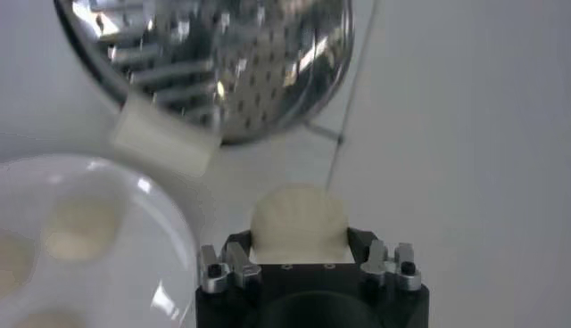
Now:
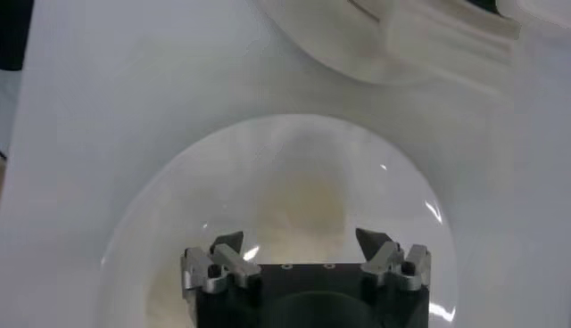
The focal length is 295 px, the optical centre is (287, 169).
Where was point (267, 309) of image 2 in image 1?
on the gripper
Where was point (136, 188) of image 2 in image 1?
out of view
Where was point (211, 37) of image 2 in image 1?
[45, 93]
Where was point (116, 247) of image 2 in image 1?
out of view
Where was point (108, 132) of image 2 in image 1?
out of view
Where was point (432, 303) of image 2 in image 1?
[172, 300]
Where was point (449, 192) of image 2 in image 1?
[210, 228]
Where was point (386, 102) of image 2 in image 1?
hidden
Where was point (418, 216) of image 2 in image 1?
[174, 239]
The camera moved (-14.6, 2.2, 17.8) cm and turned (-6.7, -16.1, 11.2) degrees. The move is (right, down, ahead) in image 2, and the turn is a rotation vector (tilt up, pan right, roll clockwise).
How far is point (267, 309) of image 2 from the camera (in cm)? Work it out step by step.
Match in image 1: it moves with the camera, so can't triangulate
Depth by eye ≈ 13.2 cm
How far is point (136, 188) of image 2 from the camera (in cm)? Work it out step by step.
Match in image 1: out of view, so can't triangulate
Depth by eye ≈ 23.6 cm
